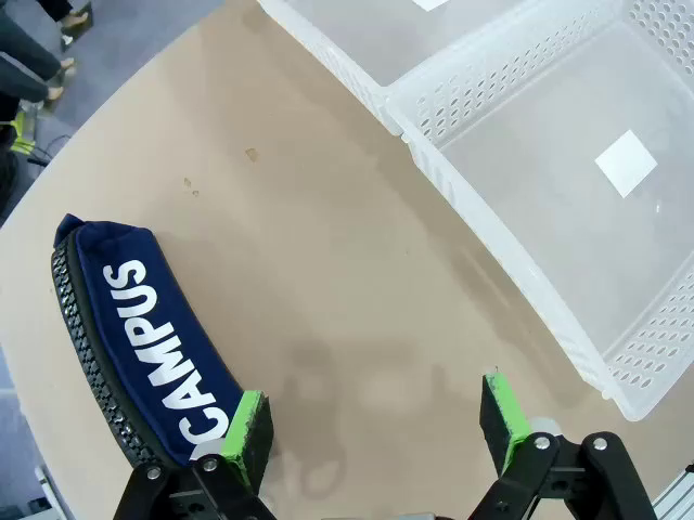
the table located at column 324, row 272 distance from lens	26.3 cm
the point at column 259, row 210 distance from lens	27.9 cm
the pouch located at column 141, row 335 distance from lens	24.0 cm
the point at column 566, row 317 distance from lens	16.1 cm
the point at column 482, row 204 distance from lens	17.6 cm
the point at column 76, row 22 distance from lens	163.3 cm
